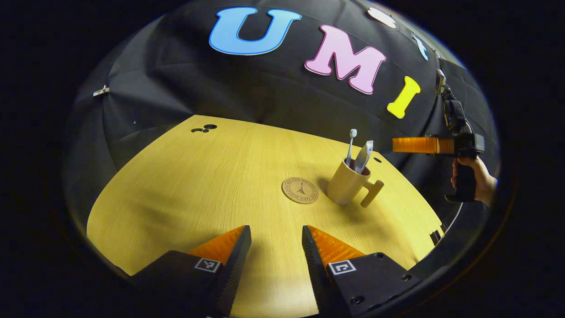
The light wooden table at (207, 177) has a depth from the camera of 285 mm.
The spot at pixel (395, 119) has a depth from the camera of 616 mm.
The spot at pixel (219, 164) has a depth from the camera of 337 mm.
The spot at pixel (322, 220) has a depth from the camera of 261 mm.
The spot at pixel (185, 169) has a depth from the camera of 284 mm.
